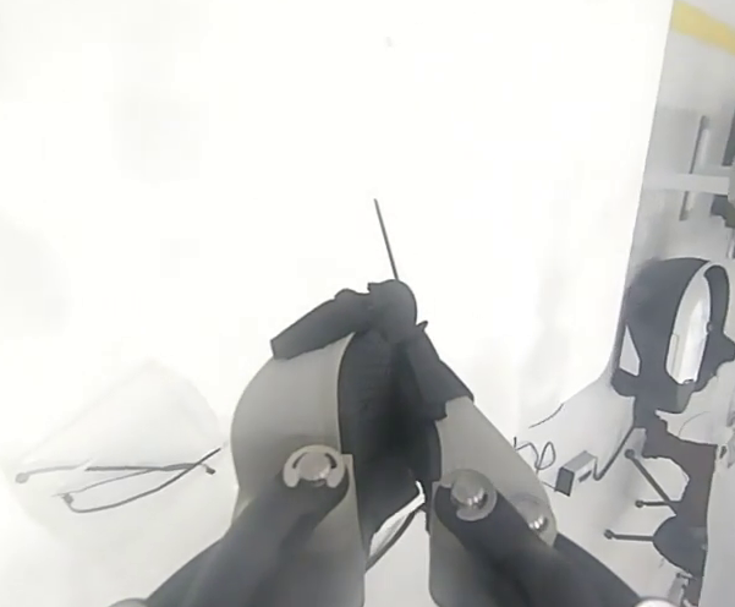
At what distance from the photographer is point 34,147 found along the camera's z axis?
0.26m

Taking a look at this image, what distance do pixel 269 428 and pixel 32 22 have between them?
237 millimetres

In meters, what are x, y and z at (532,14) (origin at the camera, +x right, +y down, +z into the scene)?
(0.144, -0.243, 0.483)

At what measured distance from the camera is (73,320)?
0.29 meters

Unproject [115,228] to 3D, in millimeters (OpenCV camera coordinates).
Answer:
(-126, -35, 291)

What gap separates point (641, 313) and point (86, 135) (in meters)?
2.50

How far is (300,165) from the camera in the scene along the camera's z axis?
358 mm

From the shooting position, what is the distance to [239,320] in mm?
350

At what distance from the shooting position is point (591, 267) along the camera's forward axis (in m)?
0.67

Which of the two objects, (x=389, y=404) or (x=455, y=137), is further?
(x=455, y=137)

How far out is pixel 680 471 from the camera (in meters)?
3.07

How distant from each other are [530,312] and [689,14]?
2.23 metres

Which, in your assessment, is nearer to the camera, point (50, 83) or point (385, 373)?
point (385, 373)

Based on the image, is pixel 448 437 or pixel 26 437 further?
pixel 26 437

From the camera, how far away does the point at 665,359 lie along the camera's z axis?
2.22 m

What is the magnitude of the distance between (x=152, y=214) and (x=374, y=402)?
22.4 centimetres

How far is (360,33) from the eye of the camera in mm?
369

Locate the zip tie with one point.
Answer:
[385, 236]
